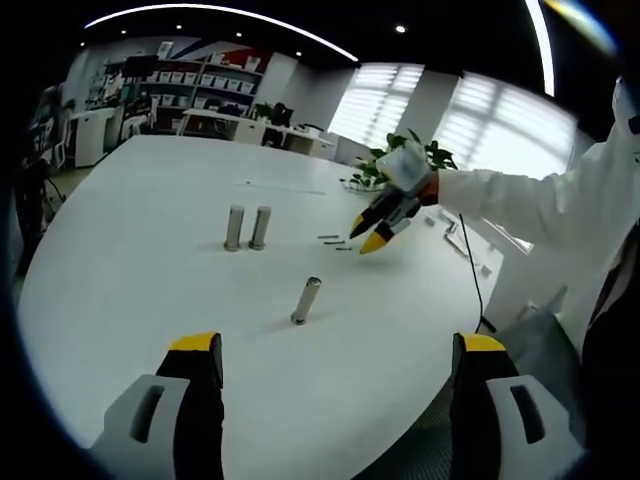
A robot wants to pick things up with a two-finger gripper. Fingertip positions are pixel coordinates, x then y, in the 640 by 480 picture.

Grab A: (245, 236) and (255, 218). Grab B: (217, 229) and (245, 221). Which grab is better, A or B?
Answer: B

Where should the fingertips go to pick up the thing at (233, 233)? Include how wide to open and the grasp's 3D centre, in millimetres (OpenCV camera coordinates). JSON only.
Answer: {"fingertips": [[220, 232], [247, 223]], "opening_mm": 50, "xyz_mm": [-137, -23, 270]}

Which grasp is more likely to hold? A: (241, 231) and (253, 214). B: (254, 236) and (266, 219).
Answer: B

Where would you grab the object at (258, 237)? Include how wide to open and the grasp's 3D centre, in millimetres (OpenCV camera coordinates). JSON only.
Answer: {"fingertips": [[249, 221], [271, 232]], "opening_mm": 40, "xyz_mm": [-107, -25, 295]}

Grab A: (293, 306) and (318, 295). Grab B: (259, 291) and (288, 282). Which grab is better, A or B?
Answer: A

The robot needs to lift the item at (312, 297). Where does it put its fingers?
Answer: [[290, 293], [321, 308]]

